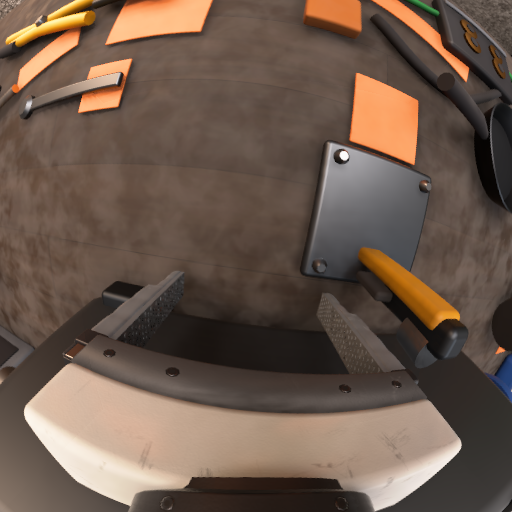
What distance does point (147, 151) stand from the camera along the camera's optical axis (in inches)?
7.24

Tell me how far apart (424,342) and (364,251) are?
0.352ft

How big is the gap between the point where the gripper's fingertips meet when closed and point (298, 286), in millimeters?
50

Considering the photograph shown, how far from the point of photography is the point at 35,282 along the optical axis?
0.732ft

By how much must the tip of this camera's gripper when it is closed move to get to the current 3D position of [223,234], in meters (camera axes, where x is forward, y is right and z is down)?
(0.003, -0.027, -0.056)

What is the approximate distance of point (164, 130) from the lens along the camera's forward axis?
7.03 inches

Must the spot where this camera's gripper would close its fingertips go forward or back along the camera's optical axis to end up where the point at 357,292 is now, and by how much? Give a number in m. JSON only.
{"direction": "forward", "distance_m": 0.023}

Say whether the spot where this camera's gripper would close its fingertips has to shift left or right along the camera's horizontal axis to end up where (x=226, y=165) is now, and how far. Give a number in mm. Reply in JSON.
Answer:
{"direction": "left", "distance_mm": 23}

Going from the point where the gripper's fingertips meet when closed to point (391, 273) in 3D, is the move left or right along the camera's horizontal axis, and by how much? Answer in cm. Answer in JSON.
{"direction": "right", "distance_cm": 10.2}

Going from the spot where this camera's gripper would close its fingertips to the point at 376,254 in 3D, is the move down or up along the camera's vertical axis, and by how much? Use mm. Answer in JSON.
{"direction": "up", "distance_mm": 37}

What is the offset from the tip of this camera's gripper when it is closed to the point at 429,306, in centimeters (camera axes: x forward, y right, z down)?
(-10.5, 10.2, -0.7)

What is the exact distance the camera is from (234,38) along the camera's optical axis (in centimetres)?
15.0

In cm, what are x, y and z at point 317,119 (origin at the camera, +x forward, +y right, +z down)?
(17.8, 5.7, -12.6)

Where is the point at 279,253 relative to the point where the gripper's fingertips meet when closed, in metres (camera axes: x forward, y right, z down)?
(0.009, 0.026, -0.038)

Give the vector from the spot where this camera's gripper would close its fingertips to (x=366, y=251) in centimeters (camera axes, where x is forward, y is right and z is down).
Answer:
(-1.7, 10.3, -4.0)

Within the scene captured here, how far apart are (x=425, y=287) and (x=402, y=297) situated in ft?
0.06

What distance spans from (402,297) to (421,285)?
18 mm

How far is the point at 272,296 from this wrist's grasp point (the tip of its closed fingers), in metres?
0.03

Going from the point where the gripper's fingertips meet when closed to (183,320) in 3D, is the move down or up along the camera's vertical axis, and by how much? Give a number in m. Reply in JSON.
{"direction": "down", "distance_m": 0.025}

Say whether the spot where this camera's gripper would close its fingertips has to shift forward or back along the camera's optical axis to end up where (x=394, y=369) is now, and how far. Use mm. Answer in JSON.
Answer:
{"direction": "back", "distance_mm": 115}
